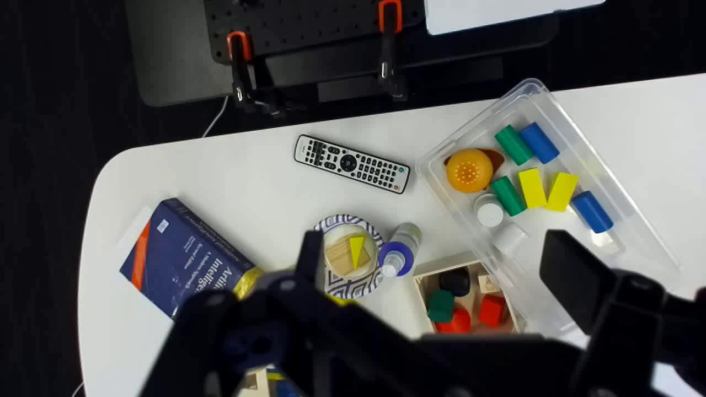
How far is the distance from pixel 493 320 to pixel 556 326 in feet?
0.399

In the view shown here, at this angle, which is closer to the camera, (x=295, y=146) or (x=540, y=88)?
(x=540, y=88)

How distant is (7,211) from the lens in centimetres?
197.9

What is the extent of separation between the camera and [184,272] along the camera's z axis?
760mm

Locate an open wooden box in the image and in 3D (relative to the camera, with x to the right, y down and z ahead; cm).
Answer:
(448, 266), at (14.7, 10.7, 64.9)

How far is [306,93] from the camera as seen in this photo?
0.692m

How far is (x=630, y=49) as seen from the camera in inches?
45.37

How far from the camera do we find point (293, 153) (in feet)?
2.356

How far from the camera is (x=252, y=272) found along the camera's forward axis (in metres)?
0.749

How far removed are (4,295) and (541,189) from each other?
8.423 feet

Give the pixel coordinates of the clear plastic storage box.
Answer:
[600,167]

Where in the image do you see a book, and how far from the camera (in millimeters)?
[190, 259], 753 millimeters

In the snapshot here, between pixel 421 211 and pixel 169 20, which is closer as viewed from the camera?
pixel 169 20

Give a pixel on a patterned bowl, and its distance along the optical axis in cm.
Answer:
(336, 222), 70.0 cm

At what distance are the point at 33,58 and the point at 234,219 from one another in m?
1.746

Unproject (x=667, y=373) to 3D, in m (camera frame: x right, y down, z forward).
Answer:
(0.437, 0.244, 0.570)

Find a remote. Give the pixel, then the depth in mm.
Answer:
(353,163), 695 mm

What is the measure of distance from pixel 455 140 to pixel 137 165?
0.620 metres

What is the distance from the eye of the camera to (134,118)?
1715mm

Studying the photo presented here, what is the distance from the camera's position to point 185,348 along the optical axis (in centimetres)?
9.0

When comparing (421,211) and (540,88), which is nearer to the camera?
(540,88)

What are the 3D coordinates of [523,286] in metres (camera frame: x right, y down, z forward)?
(0.275, 0.144, 0.670)

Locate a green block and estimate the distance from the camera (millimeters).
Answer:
[441,307], 631 millimeters
